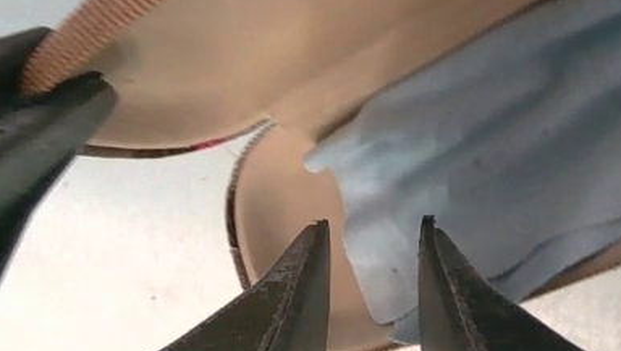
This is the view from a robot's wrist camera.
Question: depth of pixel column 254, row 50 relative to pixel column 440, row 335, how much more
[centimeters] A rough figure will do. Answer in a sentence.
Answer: Measured from the camera, pixel column 254, row 50 sits behind pixel column 440, row 335 by 4 cm.

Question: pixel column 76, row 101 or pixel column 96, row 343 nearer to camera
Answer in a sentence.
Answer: Of pixel column 96, row 343 and pixel column 76, row 101, the one nearer the lens is pixel column 76, row 101.

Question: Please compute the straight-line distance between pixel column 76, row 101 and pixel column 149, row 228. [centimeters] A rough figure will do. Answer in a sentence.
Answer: The Euclidean distance from pixel column 76, row 101 to pixel column 149, row 228 measures 11 cm.

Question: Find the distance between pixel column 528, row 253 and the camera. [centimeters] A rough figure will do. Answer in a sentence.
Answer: The depth of pixel column 528, row 253 is 15 cm.

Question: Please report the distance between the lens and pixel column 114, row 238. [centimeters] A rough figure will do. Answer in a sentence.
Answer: Along the camera's viewing axis, pixel column 114, row 238 is 25 cm out.

